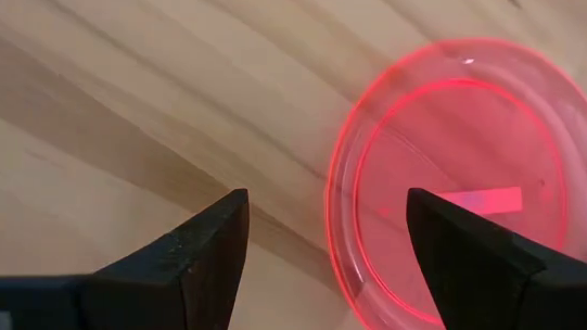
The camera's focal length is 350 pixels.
Which horizontal and vertical shift centers the end effector on the translucent red plate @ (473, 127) (centimetres)? Leave out the unit. Use signs: + is left and down. [-7.6, -0.1]
